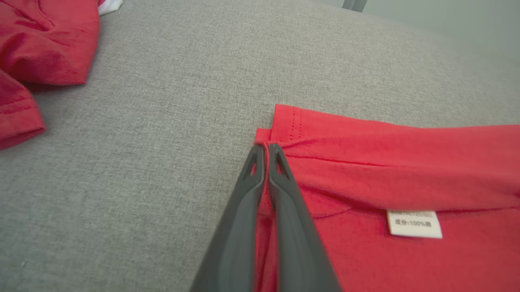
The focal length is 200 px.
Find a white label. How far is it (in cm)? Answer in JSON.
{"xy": [414, 224], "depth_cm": 10.6}
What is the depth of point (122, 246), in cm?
9.6
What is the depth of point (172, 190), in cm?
11.1
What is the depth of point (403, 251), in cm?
10.5
